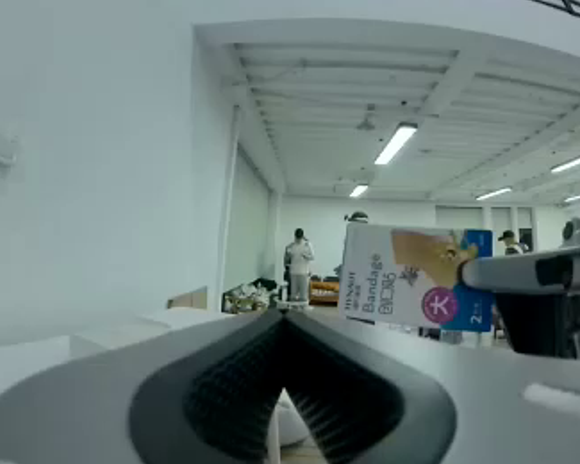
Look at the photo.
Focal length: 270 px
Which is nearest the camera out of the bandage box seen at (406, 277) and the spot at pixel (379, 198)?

Of the bandage box seen at (406, 277) and the spot at pixel (379, 198), the lower depth value goes to the bandage box seen at (406, 277).

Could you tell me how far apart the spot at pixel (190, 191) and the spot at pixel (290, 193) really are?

From the spot at pixel (190, 191) to the spot at pixel (290, 193) it is 487 cm.

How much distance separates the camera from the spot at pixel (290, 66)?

The image puts the spot at pixel (290, 66) at a depth of 213 cm.

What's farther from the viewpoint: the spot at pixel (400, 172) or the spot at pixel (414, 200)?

Comparing how far the spot at pixel (400, 172) and the spot at pixel (414, 200) are from the camera, the farther is the spot at pixel (414, 200).

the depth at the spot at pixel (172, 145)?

The image puts the spot at pixel (172, 145) at a depth of 139 cm.

